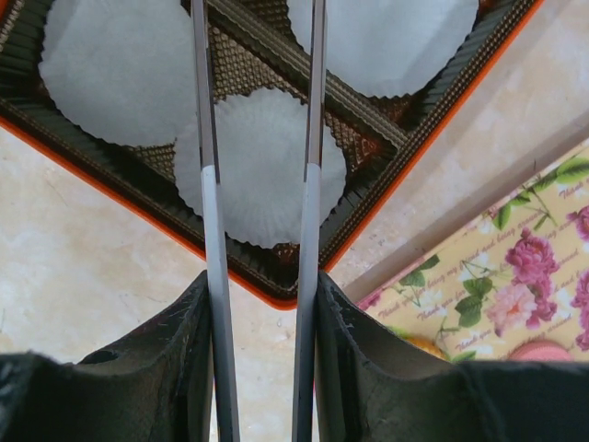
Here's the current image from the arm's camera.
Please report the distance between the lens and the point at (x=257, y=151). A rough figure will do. Roughly 23 cm from the viewpoint.
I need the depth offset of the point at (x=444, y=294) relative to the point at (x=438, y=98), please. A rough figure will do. Around 7 cm deeper.
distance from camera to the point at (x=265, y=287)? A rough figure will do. 21 cm from the camera.
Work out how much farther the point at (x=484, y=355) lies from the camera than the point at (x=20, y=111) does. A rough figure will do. About 8 cm.
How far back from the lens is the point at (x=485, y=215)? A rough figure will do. I'd estimate 24 cm.
